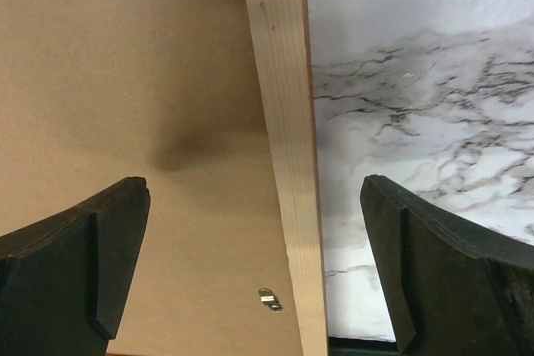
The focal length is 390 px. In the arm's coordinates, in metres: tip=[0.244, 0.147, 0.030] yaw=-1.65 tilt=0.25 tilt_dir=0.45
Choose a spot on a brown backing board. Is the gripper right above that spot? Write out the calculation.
Brown backing board: pixel (102, 62)
Going straight down, the gripper lands at: (259, 164)
Gap right in the picture ≈ -0.055 m
Gap up in the picture ≈ 0.041 m
Picture right, in the arm's axes = (cos(yaw), sin(yaw)) = (cos(-1.65), sin(-1.65)) = (-0.079, -0.997)
Picture up, in the arm's axes = (-sin(yaw), cos(yaw)) = (0.997, -0.079)
Move = gap right * picture right + gap up * picture up = -0.055 * (-0.079, -0.997) + 0.041 * (0.997, -0.079) = (0.045, 0.052) m
Goal = tip + move = (0.244, 0.147) + (0.045, 0.052) = (0.289, 0.199) m
Distance to move = sqrt(0.045^2 + 0.052^2) = 0.069 m
Lined up (within 0.02 m)? 0.069 >= 0.02, so no
